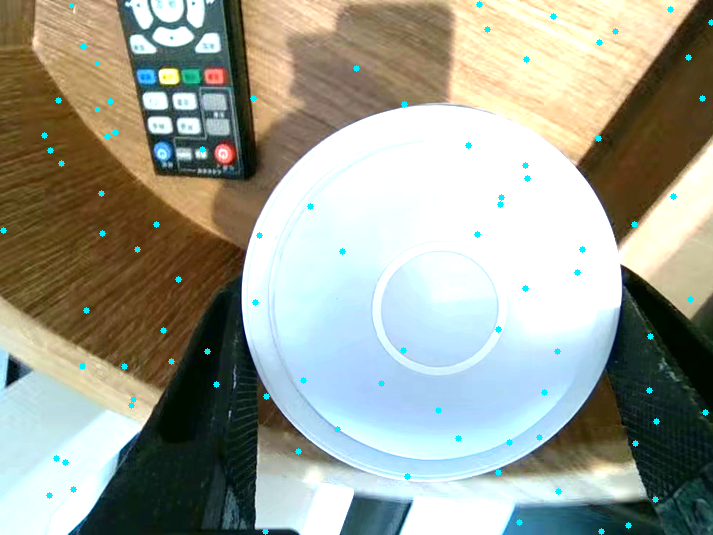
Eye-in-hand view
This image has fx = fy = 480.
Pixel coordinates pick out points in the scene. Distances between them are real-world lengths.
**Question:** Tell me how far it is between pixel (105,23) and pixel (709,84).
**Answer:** 0.239 meters.

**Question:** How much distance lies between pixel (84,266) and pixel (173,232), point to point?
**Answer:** 0.052 meters.

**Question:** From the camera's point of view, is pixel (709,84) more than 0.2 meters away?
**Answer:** No.

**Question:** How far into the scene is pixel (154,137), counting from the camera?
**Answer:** 0.216 meters.

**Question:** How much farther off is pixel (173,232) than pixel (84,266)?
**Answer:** 0.045 meters.

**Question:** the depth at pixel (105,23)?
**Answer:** 0.215 meters.

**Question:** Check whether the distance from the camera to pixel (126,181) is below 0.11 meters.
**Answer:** No.

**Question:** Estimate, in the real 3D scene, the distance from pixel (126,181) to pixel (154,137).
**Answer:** 0.037 meters.

